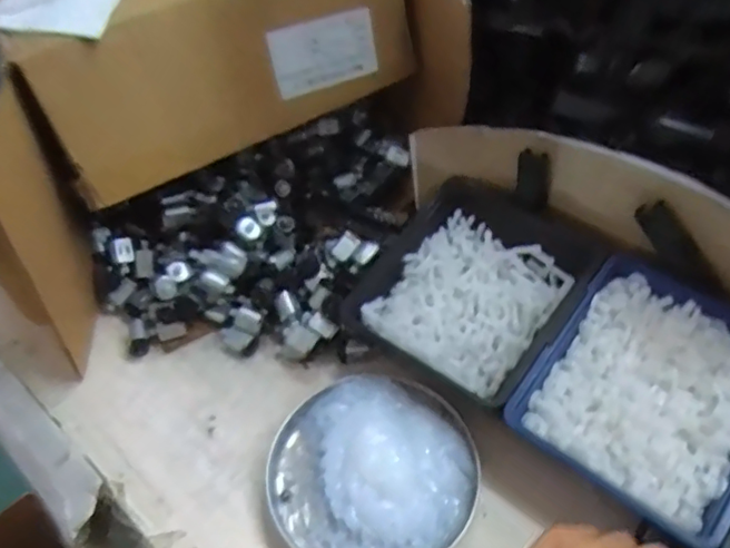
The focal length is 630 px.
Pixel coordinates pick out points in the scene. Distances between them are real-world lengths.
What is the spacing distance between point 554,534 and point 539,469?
11.0cm

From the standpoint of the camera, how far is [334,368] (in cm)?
51.0

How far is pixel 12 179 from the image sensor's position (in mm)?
388

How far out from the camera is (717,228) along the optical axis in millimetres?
423

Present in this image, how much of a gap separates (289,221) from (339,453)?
0.196 meters

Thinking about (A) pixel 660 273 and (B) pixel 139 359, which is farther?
(B) pixel 139 359

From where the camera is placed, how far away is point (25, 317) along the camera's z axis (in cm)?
59.9

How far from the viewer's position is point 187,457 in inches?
18.55

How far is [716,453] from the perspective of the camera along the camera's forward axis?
1.296ft

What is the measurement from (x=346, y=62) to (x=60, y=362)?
1.130ft

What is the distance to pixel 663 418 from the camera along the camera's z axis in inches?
16.42

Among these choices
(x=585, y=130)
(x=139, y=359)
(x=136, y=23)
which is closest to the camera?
(x=136, y=23)

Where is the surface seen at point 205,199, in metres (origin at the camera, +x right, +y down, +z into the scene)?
(-0.137, -0.063, 0.539)

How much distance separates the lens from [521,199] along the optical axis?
519mm

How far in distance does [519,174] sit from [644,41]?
5.26 inches

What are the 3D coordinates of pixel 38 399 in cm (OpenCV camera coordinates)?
(-26.2, 10.1, 50.8)

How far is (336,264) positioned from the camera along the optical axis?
53.1cm

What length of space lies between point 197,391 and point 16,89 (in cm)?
24.8

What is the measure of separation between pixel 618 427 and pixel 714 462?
0.196 ft

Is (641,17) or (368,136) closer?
(641,17)

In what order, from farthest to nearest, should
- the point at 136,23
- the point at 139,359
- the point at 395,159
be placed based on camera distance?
the point at 395,159 > the point at 139,359 > the point at 136,23

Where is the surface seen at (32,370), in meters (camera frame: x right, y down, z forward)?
(-0.278, 0.081, 0.529)
